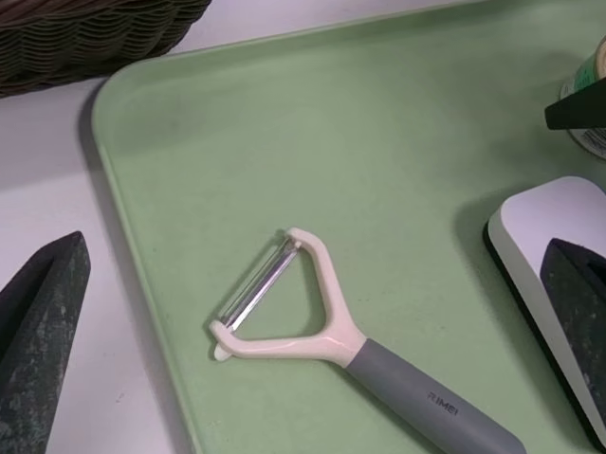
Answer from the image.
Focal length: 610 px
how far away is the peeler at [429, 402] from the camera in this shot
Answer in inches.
10 inches
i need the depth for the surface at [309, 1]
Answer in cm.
35 centimeters
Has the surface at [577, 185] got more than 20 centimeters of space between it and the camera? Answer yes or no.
yes
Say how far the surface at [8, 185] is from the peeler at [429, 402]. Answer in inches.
8 inches
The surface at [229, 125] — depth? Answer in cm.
31 centimeters
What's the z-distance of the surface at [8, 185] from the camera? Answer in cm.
27 centimeters
